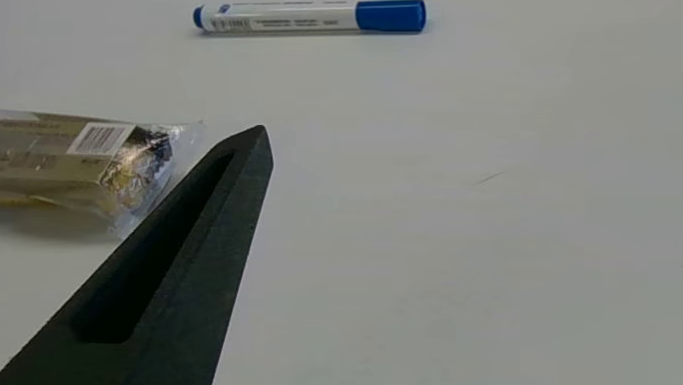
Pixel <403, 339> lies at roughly 28 centimetres from the camera.
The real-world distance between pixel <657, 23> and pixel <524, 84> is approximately 11 centimetres.
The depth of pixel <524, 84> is 38 centimetres.
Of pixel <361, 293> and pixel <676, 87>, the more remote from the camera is pixel <676, 87>.
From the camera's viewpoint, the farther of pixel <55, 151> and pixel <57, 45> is pixel <57, 45>.
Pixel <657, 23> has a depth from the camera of 40 centimetres.
